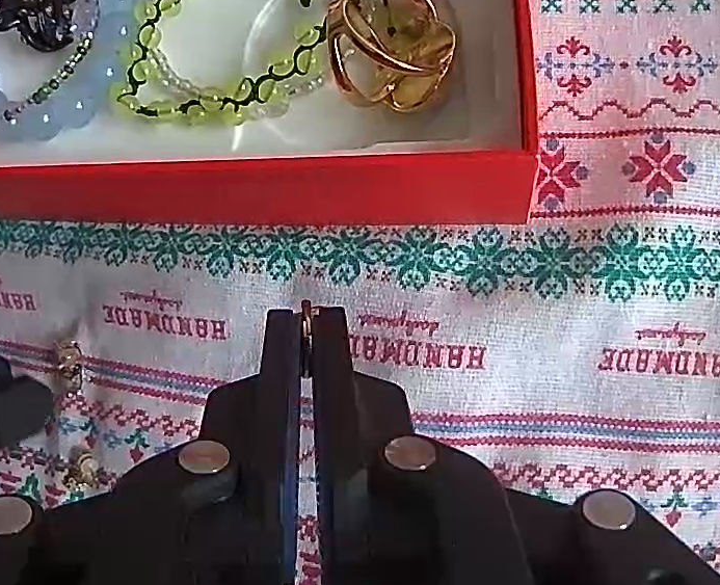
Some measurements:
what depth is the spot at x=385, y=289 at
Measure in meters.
approximately 0.163 m
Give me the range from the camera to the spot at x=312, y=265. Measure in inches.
approximately 6.6 in
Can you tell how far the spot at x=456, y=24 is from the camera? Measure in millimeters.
approximately 128 mm
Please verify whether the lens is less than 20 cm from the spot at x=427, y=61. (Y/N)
Y
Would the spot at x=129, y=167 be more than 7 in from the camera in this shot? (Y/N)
N
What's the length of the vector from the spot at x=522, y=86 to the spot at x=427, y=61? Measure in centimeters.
approximately 2.2 cm
